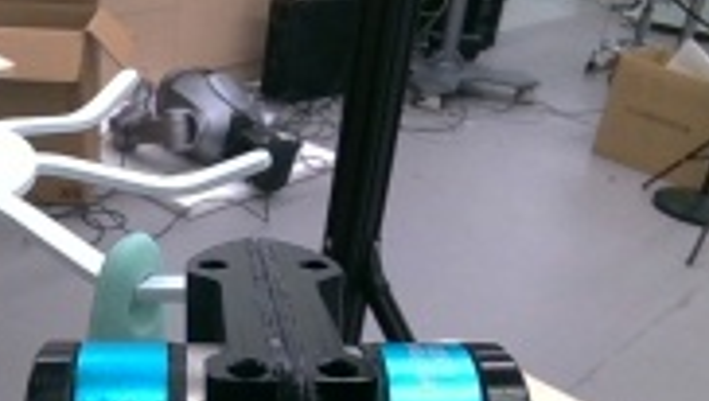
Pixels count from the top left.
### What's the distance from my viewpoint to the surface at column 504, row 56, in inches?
175.0

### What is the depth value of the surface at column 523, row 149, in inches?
129.7

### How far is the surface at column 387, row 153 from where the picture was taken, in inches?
62.1

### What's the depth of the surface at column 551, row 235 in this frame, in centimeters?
265.3

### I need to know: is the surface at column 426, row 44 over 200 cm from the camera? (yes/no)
yes

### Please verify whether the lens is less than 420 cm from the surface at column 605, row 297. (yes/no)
yes

